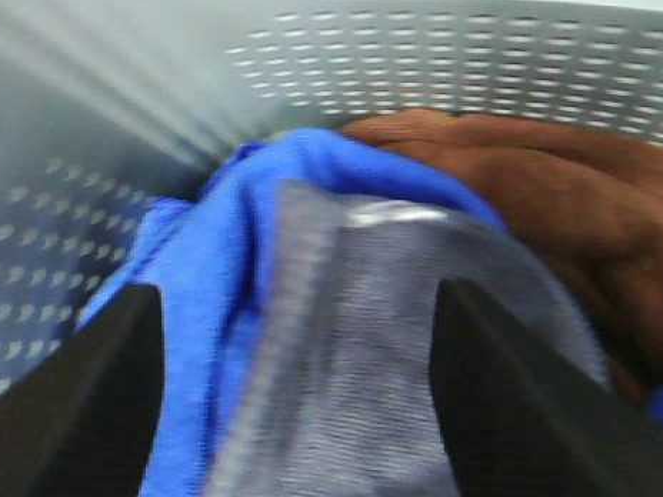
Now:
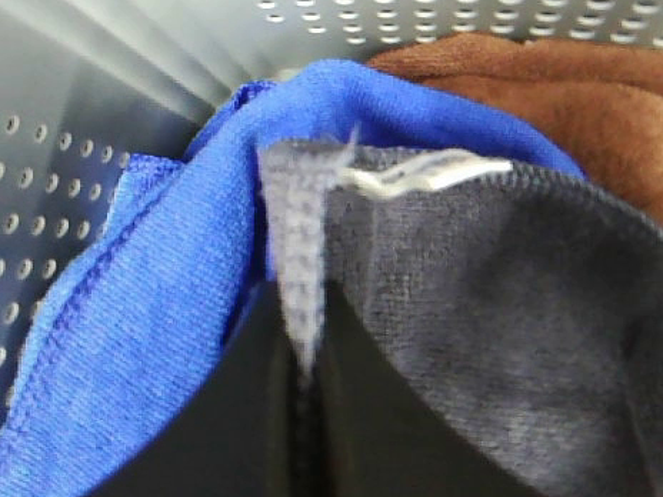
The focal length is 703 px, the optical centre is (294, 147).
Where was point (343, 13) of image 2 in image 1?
[318, 92]
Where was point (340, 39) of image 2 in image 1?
[318, 110]
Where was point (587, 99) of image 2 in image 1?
[508, 161]
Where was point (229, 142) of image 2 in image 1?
[230, 187]
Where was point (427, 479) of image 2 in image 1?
on the gripper
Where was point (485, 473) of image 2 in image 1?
on the gripper
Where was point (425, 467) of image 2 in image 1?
on the gripper
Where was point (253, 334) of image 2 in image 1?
on the gripper
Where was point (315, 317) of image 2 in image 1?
moved
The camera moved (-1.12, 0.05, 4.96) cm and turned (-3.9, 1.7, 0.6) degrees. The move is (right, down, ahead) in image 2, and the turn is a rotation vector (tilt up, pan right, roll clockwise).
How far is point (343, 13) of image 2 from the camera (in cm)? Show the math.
In image 1: (318, 92)
Lens distortion: small
Corrected for the turn = (318, 92) rotated by (3.9, -1.7, -0.6) degrees = (296, 43)
Parallax in x = 296 − 343 = -47 px
Pixels from centre = 296 − 294 = 2 px
Depth = (focal length × move right − pixels from centre × move ahead) ÷ parallax = (703 × (-1.12) − 2 × 4.96) ÷ (-47) = (-787.36 − 9.92) ÷ (-47) = -797.28 ÷ (-47) = 17.0 cm
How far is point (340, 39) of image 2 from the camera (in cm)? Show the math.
In image 1: (318, 110)
Lens distortion: small
Corrected for the turn = (318, 110) rotated by (3.9, -1.7, -0.6) degrees = (297, 62)
Parallax in x = 297 − 340 = -43 px
Pixels from centre = 297 − 294 = 3 px
Depth = (focal length × move right − pixels from centre × move ahead) ÷ parallax = (703 × (-1.12) − 3 × 4.96) ÷ (-43) = (-787.36 − 14.88) ÷ (-43) = -802.24 ÷ (-43) = 18.7 cm
